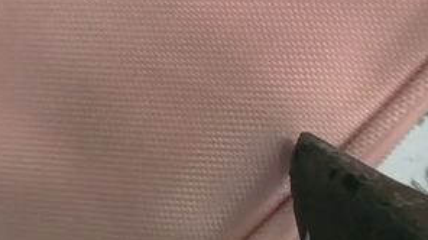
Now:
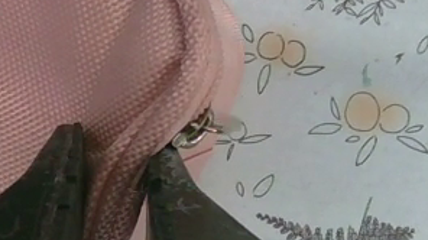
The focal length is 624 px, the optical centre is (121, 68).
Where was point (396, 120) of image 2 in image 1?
out of view
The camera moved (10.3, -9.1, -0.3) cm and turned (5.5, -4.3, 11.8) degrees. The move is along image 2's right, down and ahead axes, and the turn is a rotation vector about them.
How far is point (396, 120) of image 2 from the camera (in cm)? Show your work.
Same point in image 1: out of view, so can't triangulate
Depth: about 20.0 cm
